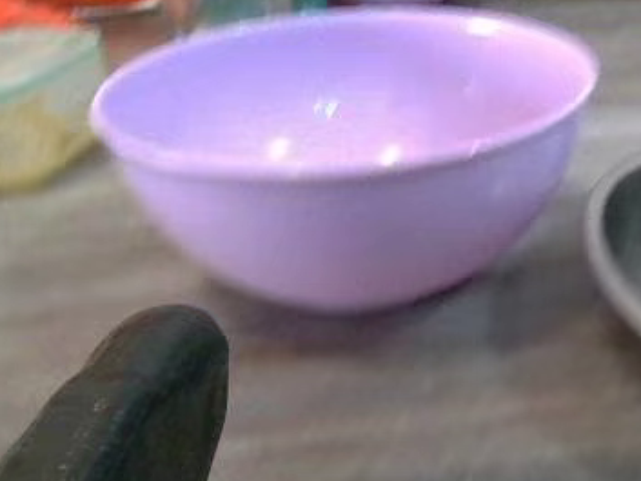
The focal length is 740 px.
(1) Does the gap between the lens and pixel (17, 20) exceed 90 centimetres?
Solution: no
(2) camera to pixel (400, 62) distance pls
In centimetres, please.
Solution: It's roughly 25.2 centimetres from the lens.
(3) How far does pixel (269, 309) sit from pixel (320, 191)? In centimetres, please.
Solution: Straight line: 7.2 centimetres.
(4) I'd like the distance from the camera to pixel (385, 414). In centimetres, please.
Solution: Somewhere near 17.6 centimetres.
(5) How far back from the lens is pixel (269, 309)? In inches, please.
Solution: About 8.6 inches from the camera.
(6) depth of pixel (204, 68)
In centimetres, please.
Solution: I'd estimate 24.3 centimetres.
